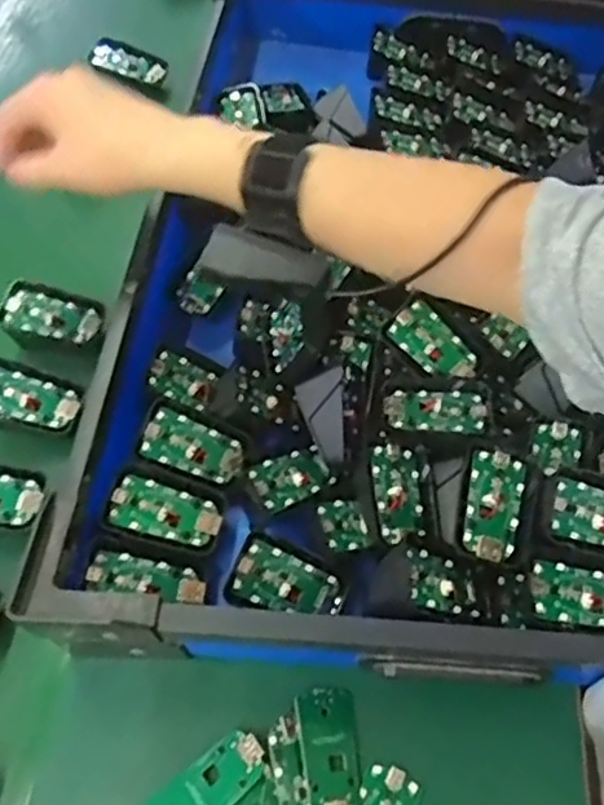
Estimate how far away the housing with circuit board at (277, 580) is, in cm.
41.9
